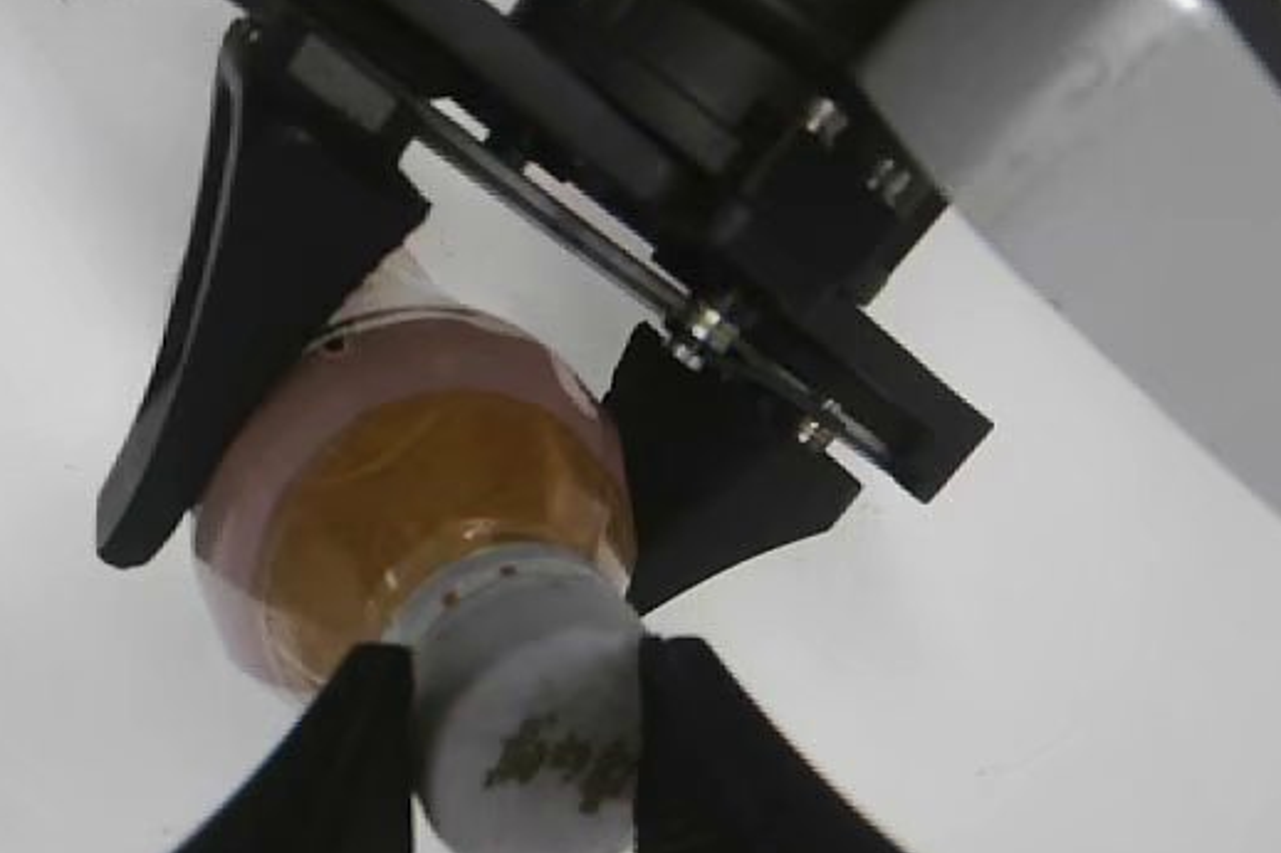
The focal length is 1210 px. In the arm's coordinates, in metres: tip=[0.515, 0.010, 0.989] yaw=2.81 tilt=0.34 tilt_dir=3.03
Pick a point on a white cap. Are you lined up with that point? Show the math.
White cap: at (535, 752)
Spot straight below the gripper: (533, 730)
Error right in the picture ≈ -0.001 m
Error up in the picture ≈ -0.001 m
Picture right, in the arm's axes = (cos(yaw), sin(yaw)) = (cos(2.81), sin(2.81)) = (-0.946, 0.326)
Picture up, in the arm's axes = (-sin(yaw), cos(yaw)) = (-0.326, -0.946)
Move = error right · picture right + error up · picture up = -0.001 · (-0.946, 0.326) + (-0.001) · (-0.326, -0.946) = (0.001, 0.001) m
Target = tip + move = (0.515, 0.010) + (0.001, 0.001) = (0.516, 0.011) m
Length of the move = √(0.001² + 0.001²) = 0.001 m
Lined up (within 0.02 m)? 0.001 < 0.02, so yes
